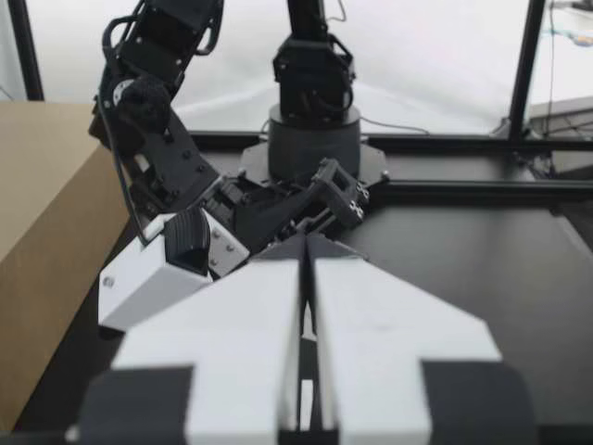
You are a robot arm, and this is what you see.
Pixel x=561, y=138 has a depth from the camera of 90.1 cm.
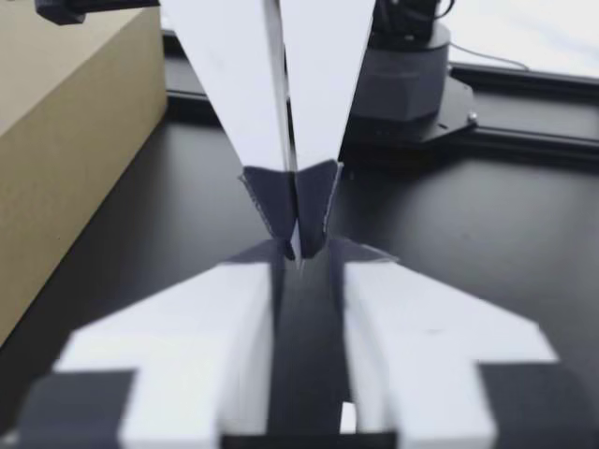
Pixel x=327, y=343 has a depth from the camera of 39.2 cm.
